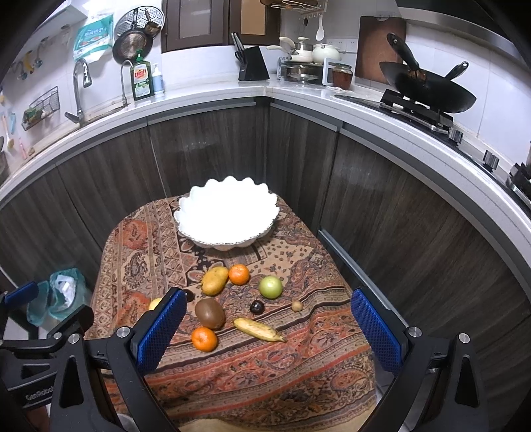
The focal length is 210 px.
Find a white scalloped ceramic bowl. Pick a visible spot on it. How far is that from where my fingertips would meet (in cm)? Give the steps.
Where the fingertips would meet: at (270, 285), depth ≈ 12.9 cm
White scalloped ceramic bowl: at (205, 216), depth ≈ 59.0 cm
Forward = object depth - fingertip depth = 59.0 - 12.9 = 46.1 cm
Right of the fingertips ≈ -18.8 cm
Down from the fingertips ≈ -7.1 cm
Total distance = sqrt(forward^2 + right^2 + down^2) = sqrt(46.1^2 + (-18.8)^2 + (-7.1)^2) = 50.3 cm
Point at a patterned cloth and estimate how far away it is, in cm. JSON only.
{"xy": [314, 381], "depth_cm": 24.8}
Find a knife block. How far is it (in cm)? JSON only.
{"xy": [253, 71], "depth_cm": 90.9}
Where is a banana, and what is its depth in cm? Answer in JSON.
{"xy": [248, 326], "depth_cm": 35.0}
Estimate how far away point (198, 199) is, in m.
0.596
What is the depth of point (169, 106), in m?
0.513
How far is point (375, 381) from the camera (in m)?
0.227
